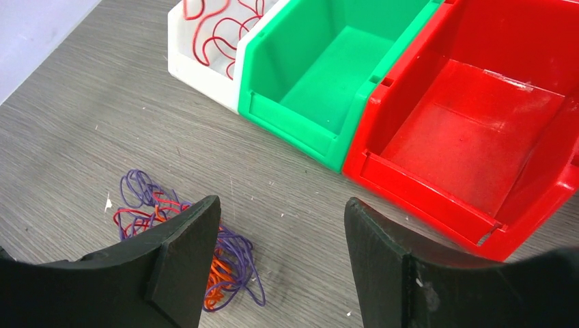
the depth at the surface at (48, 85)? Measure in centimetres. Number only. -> 45.1
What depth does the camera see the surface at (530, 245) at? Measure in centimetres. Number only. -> 20.8
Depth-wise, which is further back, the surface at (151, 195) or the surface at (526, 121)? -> surface at (151, 195)
